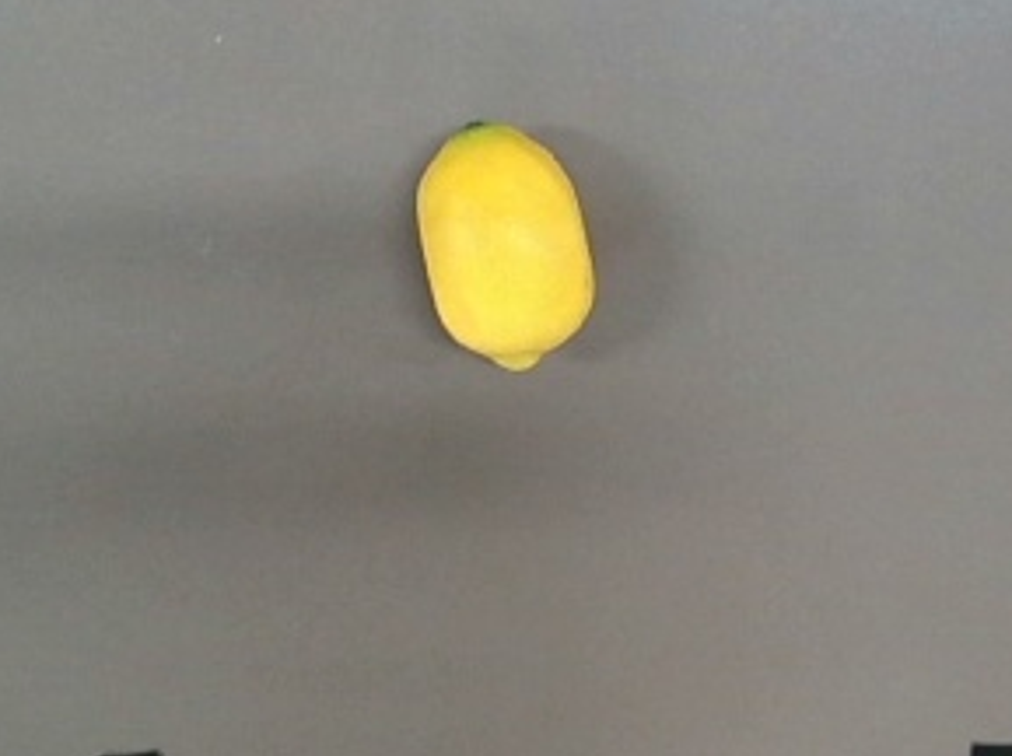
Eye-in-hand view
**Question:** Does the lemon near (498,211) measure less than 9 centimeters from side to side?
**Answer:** Yes

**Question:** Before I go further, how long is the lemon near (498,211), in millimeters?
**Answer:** 89 millimeters

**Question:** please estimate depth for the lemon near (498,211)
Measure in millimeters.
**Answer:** 476 millimeters

